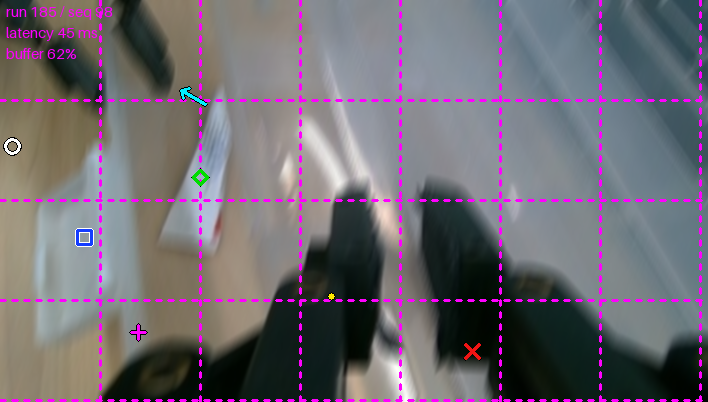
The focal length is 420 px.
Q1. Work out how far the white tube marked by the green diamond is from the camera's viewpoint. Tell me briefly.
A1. Maybe 274 mm.

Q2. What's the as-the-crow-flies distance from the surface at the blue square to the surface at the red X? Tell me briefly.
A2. About 179 mm apart.

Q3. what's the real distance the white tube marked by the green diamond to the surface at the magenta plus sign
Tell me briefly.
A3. About 138 mm, straight-line.

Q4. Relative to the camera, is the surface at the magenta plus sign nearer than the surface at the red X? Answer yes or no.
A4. no

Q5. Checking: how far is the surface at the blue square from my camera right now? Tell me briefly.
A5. About 185 mm from the camera.

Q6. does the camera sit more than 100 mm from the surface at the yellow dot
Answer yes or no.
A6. no

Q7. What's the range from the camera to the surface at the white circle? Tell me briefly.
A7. That's 257 mm.

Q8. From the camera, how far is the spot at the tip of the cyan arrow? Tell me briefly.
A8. The spot at the tip of the cyan arrow sits about 320 mm away.

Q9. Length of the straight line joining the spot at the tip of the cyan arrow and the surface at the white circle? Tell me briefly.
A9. Somewhere around 113 mm.

